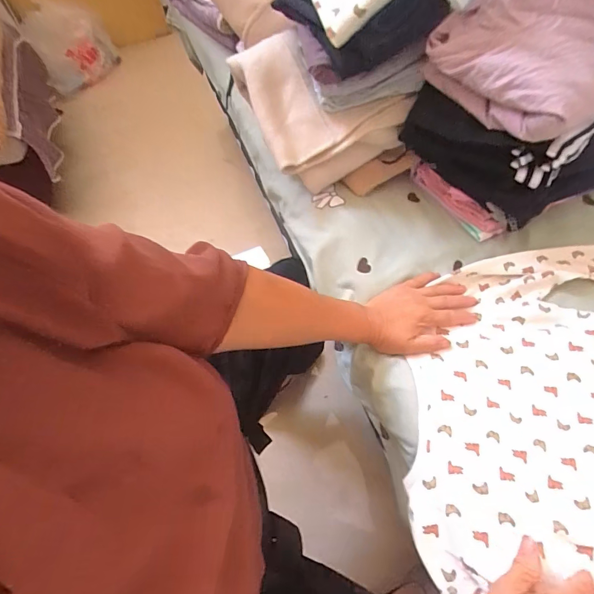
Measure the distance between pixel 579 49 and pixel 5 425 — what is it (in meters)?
0.641

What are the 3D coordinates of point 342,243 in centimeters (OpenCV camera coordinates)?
(7.6, -8.7, 57.7)

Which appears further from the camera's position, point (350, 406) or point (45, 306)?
point (350, 406)

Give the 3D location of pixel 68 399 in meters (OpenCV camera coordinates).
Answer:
(-0.125, 0.056, 0.223)

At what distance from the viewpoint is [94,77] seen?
74.38 inches

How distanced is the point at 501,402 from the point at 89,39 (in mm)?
2545

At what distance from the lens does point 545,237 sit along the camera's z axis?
0.541 meters

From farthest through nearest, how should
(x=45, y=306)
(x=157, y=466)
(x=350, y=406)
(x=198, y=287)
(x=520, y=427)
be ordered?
(x=350, y=406), (x=520, y=427), (x=198, y=287), (x=157, y=466), (x=45, y=306)

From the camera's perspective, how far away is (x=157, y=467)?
24.7 centimetres

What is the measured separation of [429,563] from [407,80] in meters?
0.621

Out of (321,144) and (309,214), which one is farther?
(309,214)

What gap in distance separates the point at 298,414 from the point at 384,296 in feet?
1.876

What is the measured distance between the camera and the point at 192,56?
126.8 cm

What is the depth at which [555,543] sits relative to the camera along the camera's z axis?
0.376 metres

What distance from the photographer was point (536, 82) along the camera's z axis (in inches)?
14.79

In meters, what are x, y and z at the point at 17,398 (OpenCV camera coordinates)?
(-0.136, 0.049, 0.202)

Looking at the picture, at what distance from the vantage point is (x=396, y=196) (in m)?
0.611

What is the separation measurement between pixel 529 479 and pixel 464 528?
9.1 centimetres

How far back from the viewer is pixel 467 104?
0.454 m

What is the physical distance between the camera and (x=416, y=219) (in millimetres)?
578

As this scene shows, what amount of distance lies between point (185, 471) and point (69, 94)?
7.093ft

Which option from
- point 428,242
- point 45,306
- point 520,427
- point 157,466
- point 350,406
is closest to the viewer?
point 45,306

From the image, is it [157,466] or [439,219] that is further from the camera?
[439,219]
